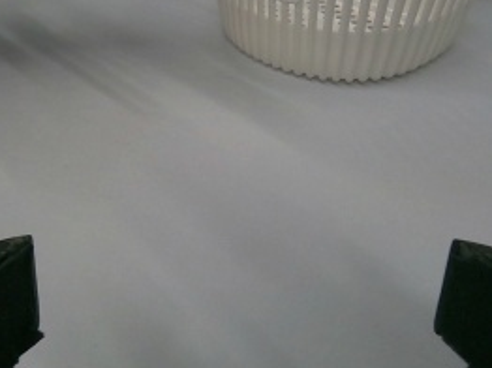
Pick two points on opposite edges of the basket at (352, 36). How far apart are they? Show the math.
Actual size ≈ 12.5 cm
Edge pixels: (230, 37), (453, 37)
Size in the image = 453 - 230 = 223 px
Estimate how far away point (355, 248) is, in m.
0.163
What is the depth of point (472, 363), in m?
0.081
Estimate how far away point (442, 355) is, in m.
0.134
